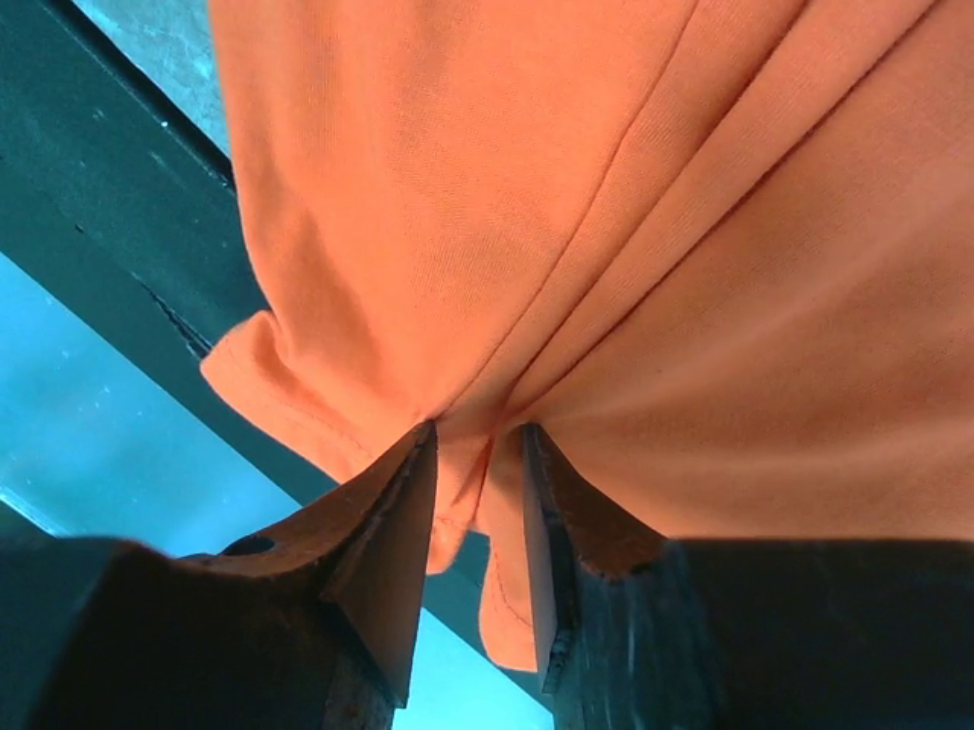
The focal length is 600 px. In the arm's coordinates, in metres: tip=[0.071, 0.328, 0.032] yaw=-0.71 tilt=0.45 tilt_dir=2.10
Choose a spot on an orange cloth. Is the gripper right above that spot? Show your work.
Orange cloth: pixel (639, 228)
Where the gripper would land: (480, 431)
Gap right in the image: about 0.029 m
Gap up in the image: about 0.057 m
Image right, in the arm's axes = (cos(yaw), sin(yaw)) = (cos(-0.71), sin(-0.71)) = (0.758, -0.652)
Image up, in the arm's axes = (-sin(yaw), cos(yaw)) = (0.652, 0.758)
Move = gap right * image right + gap up * image up = 0.029 * (0.758, -0.652) + 0.057 * (0.652, 0.758) = (0.059, 0.024) m
Target = tip + move = (0.071, 0.328) + (0.059, 0.024) = (0.130, 0.352) m
Length of the move = sqrt(0.059^2 + 0.024^2) = 0.064 m
Lined up (within 0.02 m)? 0.064 >= 0.02, so no
